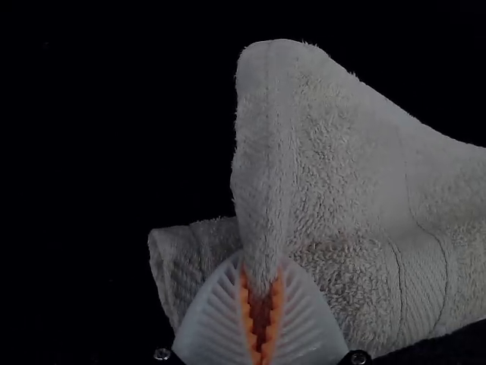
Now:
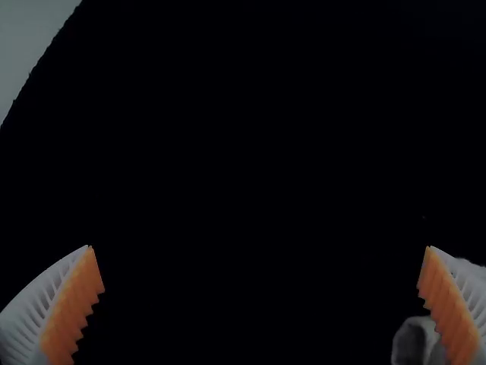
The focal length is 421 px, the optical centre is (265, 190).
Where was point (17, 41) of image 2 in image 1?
out of view
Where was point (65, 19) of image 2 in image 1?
out of view
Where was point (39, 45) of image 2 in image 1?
out of view
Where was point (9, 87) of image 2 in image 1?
out of view
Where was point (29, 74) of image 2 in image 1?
out of view
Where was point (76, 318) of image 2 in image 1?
on the gripper
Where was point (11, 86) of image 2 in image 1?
out of view
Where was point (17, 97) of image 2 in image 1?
out of view
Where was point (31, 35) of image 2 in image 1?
out of view
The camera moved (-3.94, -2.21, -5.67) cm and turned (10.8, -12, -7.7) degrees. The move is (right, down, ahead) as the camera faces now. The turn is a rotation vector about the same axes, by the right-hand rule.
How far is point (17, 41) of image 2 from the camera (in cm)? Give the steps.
In image 1: out of view, so can't triangulate
Estimated depth ≈ 34.8 cm
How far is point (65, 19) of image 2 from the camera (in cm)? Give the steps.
In image 1: out of view, so can't triangulate
Estimated depth ≈ 37.7 cm
